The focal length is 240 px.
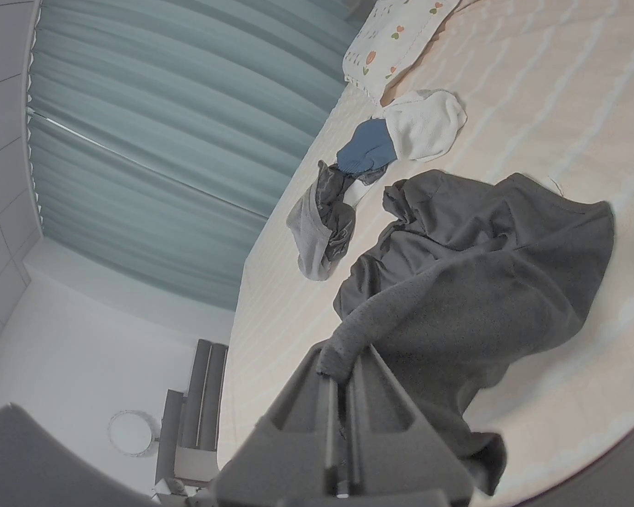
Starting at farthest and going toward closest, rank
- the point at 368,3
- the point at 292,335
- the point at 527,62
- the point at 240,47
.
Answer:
the point at 240,47
the point at 368,3
the point at 292,335
the point at 527,62

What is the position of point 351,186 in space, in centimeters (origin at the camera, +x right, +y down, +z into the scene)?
(8.6, -16.6, 56.7)

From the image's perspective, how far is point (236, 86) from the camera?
48.82 inches

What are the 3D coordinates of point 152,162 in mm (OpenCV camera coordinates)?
(-1293, -657, 1547)

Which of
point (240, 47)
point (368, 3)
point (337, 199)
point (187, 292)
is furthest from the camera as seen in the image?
point (187, 292)

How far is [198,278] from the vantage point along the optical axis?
2.539 m

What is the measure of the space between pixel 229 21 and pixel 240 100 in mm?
507

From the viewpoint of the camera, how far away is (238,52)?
108.8 cm

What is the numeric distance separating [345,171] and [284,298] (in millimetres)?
478

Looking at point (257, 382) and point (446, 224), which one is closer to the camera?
point (446, 224)

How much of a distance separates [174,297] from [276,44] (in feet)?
9.327

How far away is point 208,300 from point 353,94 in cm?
280.4

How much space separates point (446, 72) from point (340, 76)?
112.7 cm

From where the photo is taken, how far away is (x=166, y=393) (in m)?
2.296

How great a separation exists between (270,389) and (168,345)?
2.654 metres

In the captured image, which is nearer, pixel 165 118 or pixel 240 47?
pixel 240 47

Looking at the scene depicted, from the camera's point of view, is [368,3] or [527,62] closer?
[527,62]

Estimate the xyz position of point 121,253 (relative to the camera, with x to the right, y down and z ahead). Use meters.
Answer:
(-2.162, 0.066, 2.224)

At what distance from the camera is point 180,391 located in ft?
7.844

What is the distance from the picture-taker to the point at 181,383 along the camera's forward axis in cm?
244.4

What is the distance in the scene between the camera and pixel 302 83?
1256 millimetres

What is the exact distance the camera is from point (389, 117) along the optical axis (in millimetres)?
340

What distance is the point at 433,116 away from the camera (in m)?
0.314
